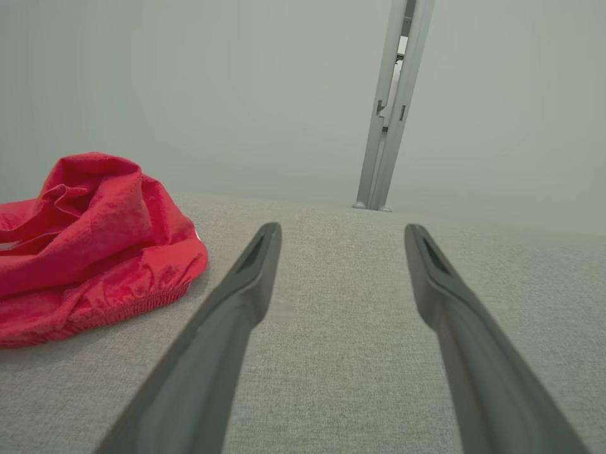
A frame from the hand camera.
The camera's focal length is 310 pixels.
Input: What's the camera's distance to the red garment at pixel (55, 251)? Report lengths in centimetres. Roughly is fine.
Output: About 22 cm.
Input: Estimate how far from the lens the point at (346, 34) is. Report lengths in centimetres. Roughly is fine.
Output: About 64 cm.
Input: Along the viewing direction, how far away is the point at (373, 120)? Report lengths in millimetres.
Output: About 725 mm.
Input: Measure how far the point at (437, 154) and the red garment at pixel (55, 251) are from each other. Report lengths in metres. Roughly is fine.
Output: About 0.76 m.
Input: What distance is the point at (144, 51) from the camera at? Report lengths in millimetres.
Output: About 673 mm.
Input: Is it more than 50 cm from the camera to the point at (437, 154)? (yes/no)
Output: Yes.
